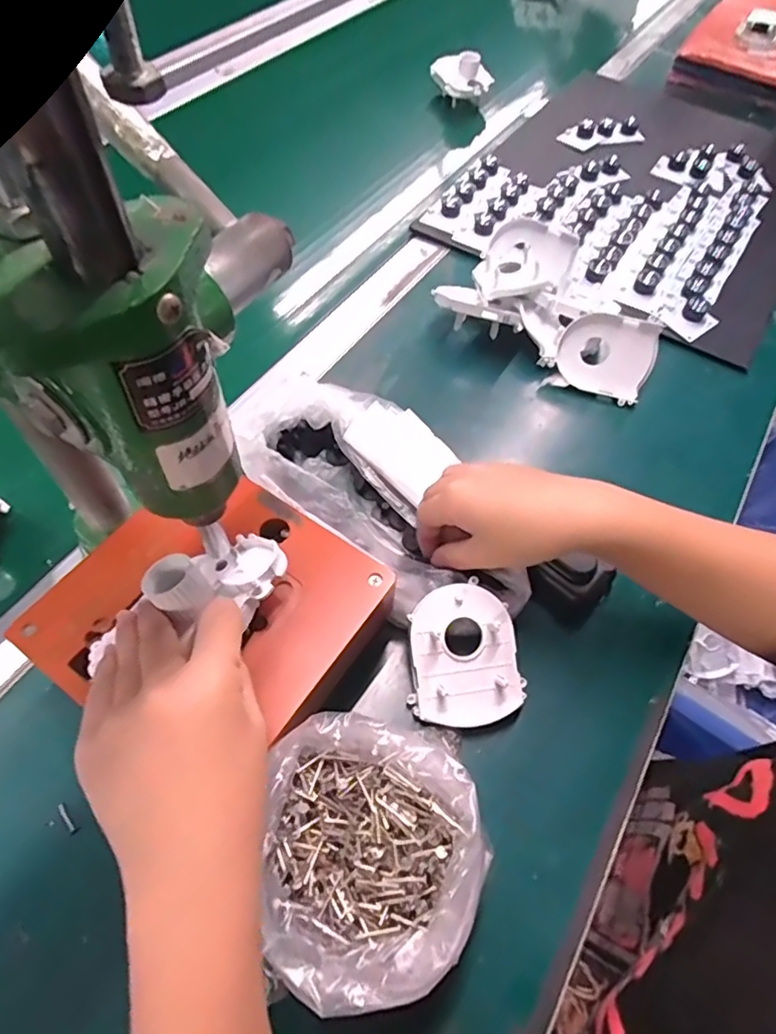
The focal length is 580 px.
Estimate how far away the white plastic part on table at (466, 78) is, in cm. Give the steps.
Endpoints: (449, 54), (477, 102)
Real span ~ 7.2 cm
Span in pixels = sqrt((477 - 449)**2 + (102 - 54)**2) = 56 px
Depth = focal length * real span / span in pixels = 580 * 7.2 / 56 = 74.6 cm
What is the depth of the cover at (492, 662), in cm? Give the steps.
Endpoints: (471, 578), (471, 729)
Real span ~ 9.3 cm
Span in pixels = 729 - 578 = 151 px
Depth = focal length * real span / span in pixels = 580 * 9.3 / 151 = 35.7 cm
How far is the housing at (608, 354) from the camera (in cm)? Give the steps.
Endpoints: (560, 338), (653, 369)
Real span ~ 8.4 cm
Span in pixels = sqrt((653 - 560)**2 + (369 - 338)**2) = 98 px
Depth = focal length * real span / span in pixels = 580 * 8.4 / 98 = 49.7 cm
